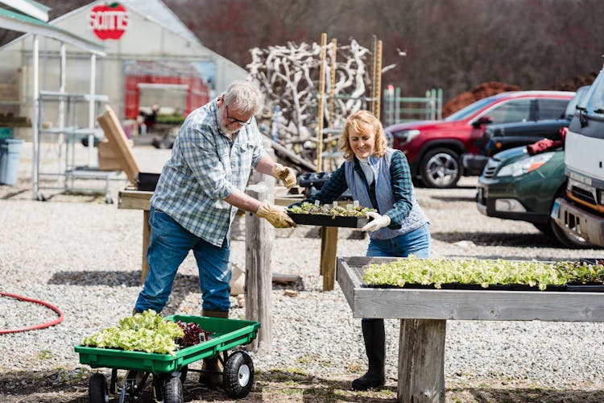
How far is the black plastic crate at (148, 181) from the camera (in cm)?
773.8
